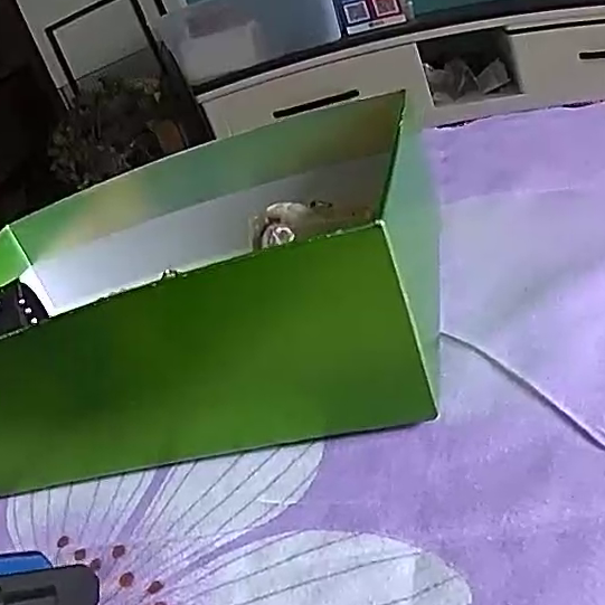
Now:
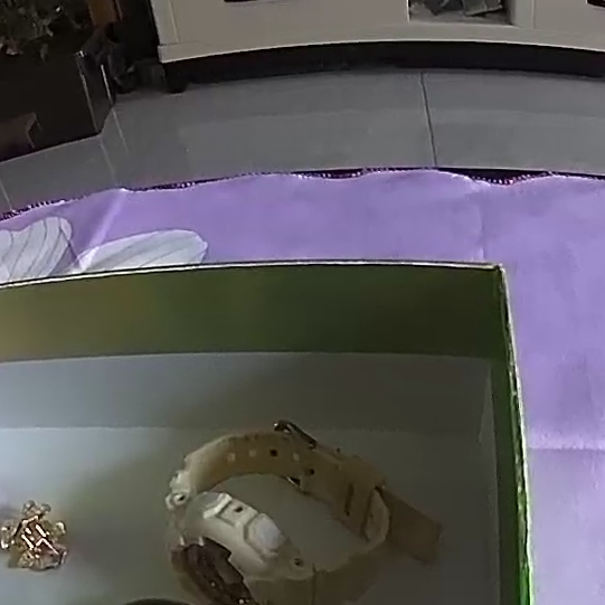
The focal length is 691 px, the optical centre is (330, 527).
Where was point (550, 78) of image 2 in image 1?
hidden
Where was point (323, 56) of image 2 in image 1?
hidden
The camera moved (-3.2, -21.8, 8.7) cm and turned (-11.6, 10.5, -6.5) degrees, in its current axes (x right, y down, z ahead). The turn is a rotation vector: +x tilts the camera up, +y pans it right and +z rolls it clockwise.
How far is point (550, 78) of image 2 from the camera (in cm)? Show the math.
In image 1: hidden, so can't triangulate
Estimated depth ≈ 138.0 cm
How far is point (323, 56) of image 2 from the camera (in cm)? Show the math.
In image 1: hidden, so can't triangulate
Estimated depth ≈ 139.7 cm
